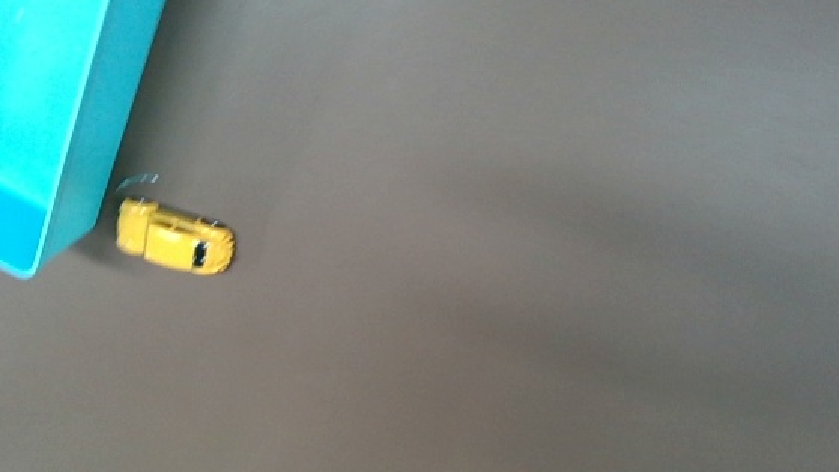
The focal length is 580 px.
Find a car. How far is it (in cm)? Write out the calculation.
Location: (178, 239)
Edges: (118, 221), (232, 258)
Size in the image = √((232 − 118)² + (258 − 221)²) = 120 px
Physical size ≈ 10.6 cm
Distance = focal length × physical size / size in the image = 580 × 10.6 / 120 = 51.2 cm
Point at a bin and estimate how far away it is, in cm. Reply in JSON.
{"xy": [0, 92], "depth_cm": 51.4}
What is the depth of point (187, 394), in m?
0.611
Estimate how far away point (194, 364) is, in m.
0.597
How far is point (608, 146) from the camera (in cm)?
47.7
